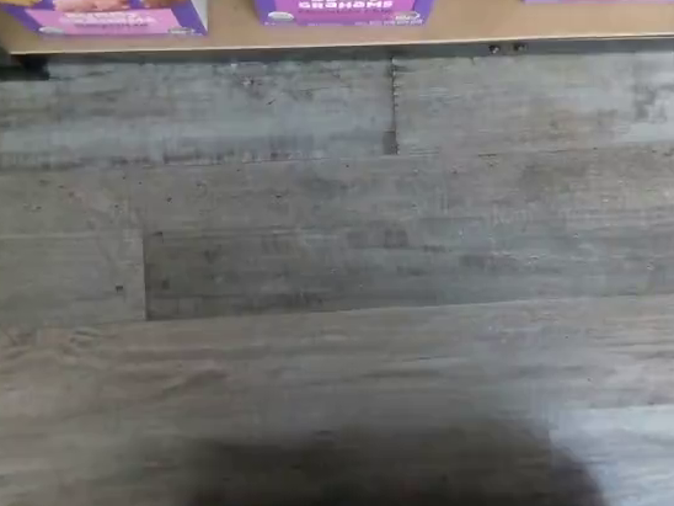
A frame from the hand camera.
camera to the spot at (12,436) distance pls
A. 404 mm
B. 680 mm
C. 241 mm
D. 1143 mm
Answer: B
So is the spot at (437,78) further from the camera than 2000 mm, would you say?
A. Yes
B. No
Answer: B
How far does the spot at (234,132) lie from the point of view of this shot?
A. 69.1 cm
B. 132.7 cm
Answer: A
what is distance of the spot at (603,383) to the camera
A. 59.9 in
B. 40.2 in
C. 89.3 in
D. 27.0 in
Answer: D
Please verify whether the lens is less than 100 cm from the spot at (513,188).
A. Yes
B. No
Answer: A
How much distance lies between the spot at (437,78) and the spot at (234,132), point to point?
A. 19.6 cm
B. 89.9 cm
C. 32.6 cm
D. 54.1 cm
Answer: A
